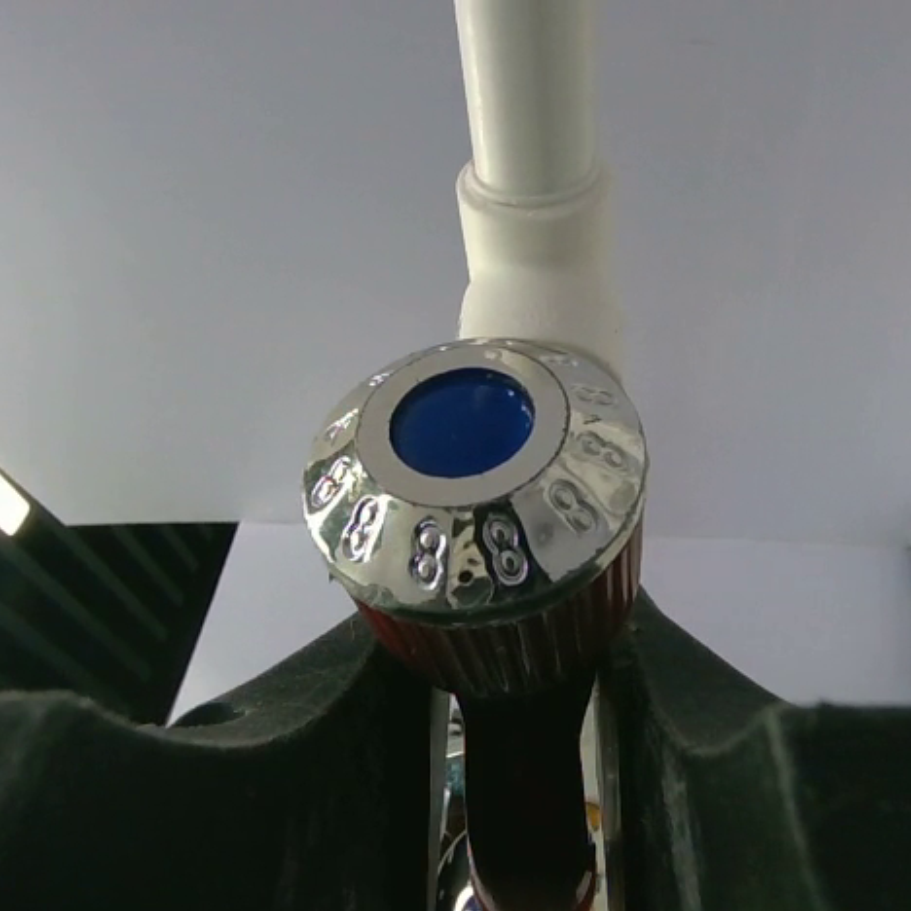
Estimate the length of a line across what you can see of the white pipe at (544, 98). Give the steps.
Physical span ≈ 2.4 cm
Endpoints: (468, 100), (592, 97)
Apparent span = √((592 - 468)² + (100 - 97)²) = 124 px
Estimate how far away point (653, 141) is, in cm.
58.7
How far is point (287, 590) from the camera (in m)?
1.01
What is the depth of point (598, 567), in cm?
8.0
